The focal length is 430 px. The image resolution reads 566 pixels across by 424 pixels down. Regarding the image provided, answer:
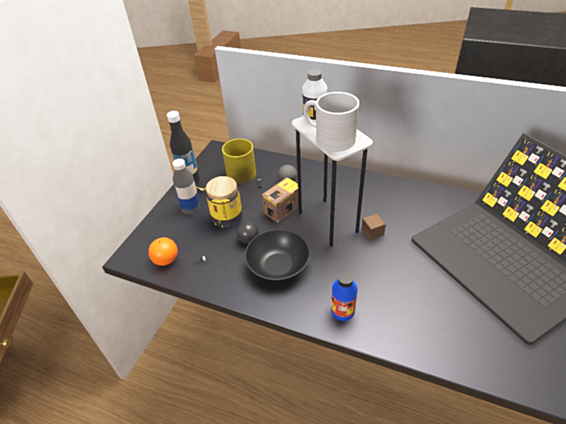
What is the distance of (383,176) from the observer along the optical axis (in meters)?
1.27

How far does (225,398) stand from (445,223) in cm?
105.8

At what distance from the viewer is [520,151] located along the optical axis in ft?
3.49

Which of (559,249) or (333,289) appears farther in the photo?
(559,249)

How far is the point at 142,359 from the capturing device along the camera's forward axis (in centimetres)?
174.6

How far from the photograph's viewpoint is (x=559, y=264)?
996mm

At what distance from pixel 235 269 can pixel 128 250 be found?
0.29 metres

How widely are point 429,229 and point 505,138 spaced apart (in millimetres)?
375

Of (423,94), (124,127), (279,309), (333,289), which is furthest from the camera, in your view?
(124,127)

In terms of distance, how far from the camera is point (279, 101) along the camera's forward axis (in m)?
1.40

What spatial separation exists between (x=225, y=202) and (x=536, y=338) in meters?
0.74

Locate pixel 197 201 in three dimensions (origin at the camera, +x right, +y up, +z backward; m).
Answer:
(-0.239, 0.030, -1.186)

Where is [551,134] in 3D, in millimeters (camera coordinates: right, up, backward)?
(718, 209, -1150)

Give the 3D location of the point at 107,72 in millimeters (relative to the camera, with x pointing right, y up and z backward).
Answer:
(-512, 406, -1231)

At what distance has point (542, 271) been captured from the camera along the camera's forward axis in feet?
3.22

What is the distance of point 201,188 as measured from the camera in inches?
49.50

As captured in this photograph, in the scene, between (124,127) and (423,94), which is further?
(124,127)

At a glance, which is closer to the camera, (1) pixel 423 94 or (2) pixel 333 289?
(2) pixel 333 289

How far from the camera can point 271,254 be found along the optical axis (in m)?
1.07

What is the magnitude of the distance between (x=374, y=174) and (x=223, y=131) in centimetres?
183.2

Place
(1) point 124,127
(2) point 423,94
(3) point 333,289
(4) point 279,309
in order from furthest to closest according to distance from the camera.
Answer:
1. (1) point 124,127
2. (2) point 423,94
3. (4) point 279,309
4. (3) point 333,289

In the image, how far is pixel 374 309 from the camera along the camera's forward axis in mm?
949

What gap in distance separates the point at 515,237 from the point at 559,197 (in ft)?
0.44
